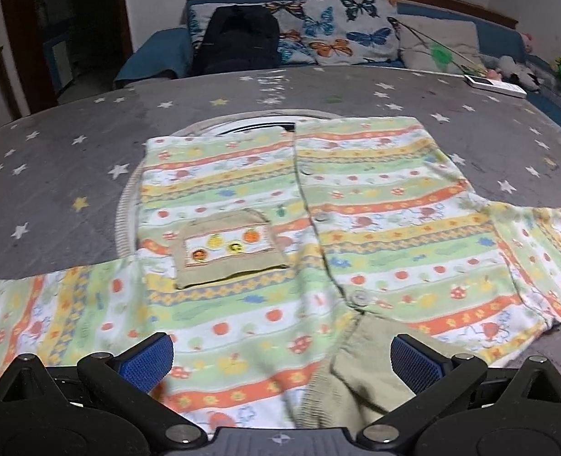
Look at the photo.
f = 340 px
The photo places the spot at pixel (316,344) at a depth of 18.7cm.
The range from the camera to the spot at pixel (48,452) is 4.1cm.
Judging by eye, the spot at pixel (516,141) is 41.5cm from the camera.
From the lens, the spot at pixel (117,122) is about 43.5cm away.
